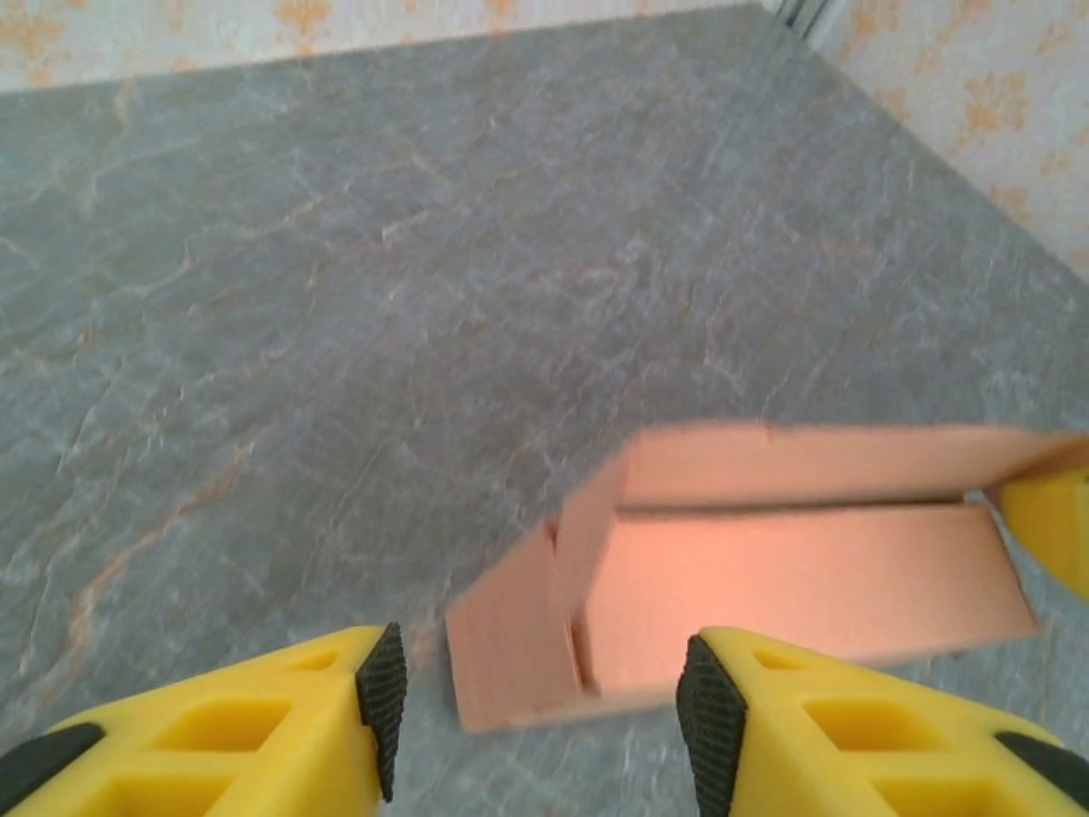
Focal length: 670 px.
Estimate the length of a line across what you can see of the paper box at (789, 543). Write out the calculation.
Actual span ≈ 16.9 cm
Endpoints: (457, 600), (989, 510)
Span in the image = √((989 - 457)² + (600 - 510)²) = 540 px
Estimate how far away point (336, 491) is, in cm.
26.8
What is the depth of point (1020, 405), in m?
0.408
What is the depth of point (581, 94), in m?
0.466
